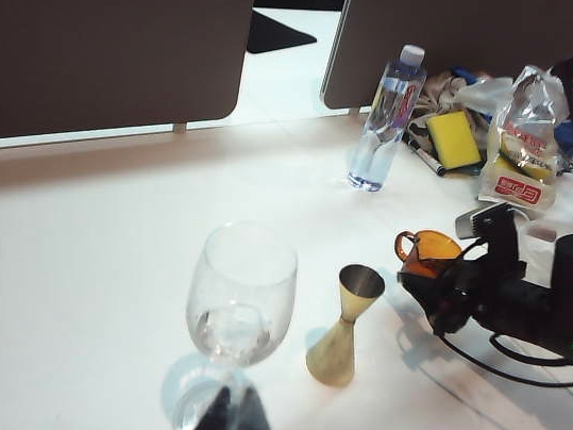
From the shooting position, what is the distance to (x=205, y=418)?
43.4 centimetres

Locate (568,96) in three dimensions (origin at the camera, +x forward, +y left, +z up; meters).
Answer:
(0.869, -0.503, 0.212)

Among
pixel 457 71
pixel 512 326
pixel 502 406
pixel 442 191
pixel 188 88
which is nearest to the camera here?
pixel 512 326

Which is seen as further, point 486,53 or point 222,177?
point 486,53

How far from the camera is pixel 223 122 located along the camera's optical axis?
2.947 ft

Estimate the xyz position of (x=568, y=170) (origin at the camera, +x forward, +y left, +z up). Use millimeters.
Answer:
(1034, -598, 94)

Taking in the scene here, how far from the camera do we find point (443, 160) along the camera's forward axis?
90.4 centimetres

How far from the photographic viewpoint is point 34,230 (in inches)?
22.89

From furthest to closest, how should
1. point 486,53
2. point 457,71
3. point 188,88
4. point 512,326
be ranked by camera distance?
point 486,53 > point 457,71 > point 188,88 > point 512,326

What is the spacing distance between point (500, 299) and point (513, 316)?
0.066ft

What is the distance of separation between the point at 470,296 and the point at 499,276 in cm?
3.6

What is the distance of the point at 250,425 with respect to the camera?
0.441 metres

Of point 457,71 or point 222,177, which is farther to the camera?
point 457,71

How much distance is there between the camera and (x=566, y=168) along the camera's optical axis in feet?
3.371

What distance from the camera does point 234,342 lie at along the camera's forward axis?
327mm

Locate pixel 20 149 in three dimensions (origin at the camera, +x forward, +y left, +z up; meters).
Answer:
(0.703, 0.386, 0.095)

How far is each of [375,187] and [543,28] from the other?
73.1 centimetres

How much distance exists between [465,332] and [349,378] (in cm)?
18.1

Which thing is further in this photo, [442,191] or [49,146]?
[442,191]

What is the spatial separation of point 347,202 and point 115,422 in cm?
47.2

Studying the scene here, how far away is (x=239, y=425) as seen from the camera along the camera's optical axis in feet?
1.438

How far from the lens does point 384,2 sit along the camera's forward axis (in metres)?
0.881
